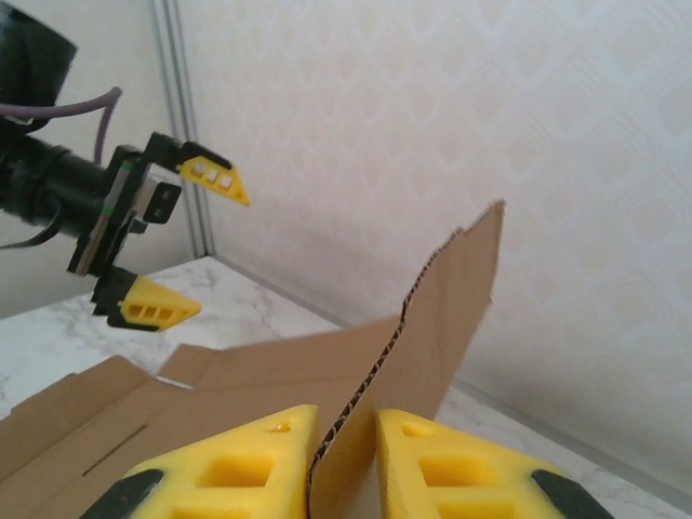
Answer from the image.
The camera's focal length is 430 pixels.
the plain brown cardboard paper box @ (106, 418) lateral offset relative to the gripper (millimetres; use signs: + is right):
-220
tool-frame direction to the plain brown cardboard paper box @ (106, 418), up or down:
down
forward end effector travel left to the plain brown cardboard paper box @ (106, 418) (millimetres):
217
